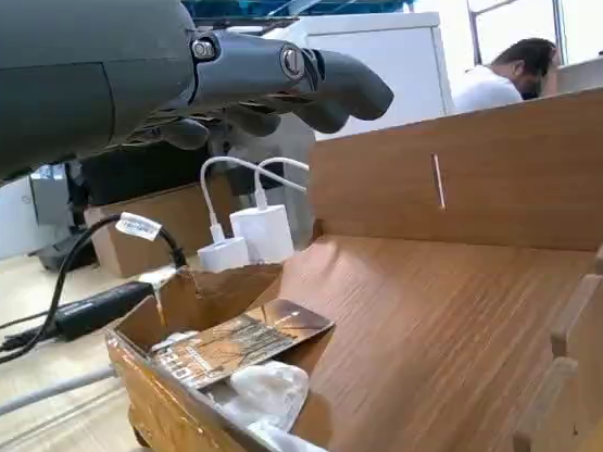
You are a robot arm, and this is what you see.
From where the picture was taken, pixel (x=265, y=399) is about 0.185 metres away.
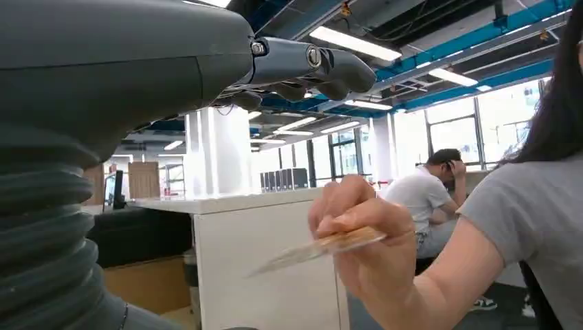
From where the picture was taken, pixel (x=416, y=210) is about 1.900 metres away.
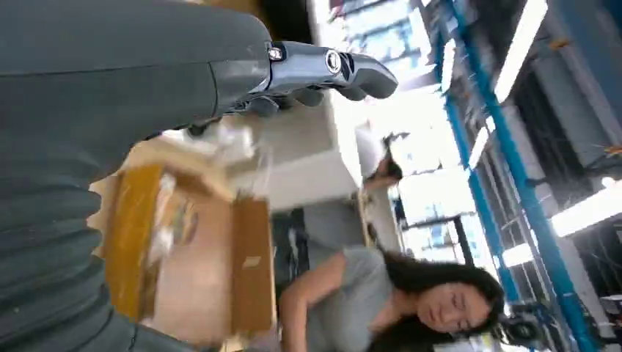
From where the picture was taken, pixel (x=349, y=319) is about 0.788 metres away.
